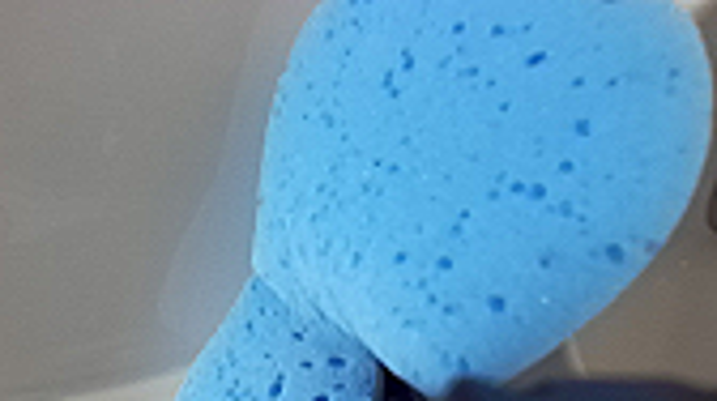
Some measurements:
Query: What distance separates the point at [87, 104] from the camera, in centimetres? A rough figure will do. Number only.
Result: 13
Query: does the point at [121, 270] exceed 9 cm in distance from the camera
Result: yes
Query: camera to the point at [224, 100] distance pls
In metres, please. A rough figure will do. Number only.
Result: 0.15
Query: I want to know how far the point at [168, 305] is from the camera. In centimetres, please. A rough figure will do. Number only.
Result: 18
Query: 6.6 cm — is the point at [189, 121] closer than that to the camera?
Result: no
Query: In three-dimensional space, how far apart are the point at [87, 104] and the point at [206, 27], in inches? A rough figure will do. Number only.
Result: 2
